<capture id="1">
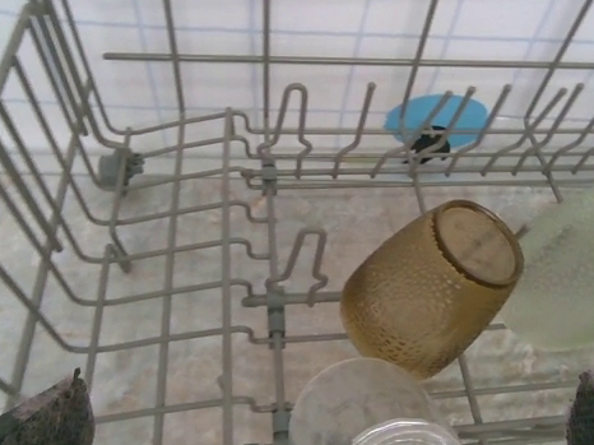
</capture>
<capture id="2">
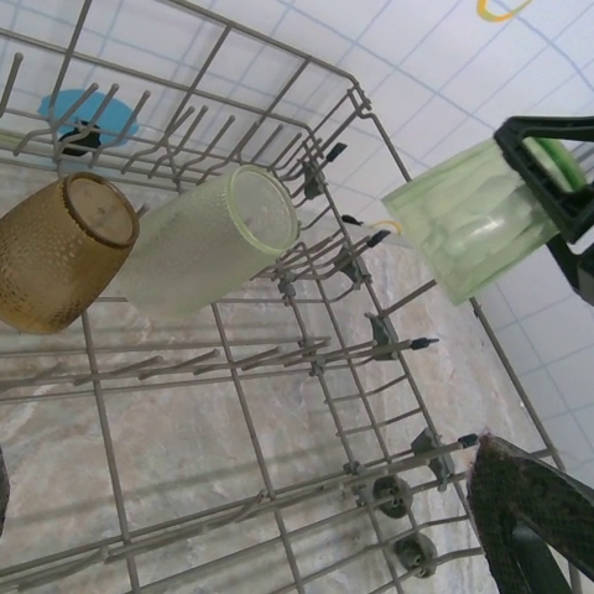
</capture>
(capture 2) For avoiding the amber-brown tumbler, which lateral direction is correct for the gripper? right
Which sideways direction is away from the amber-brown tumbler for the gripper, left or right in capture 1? left
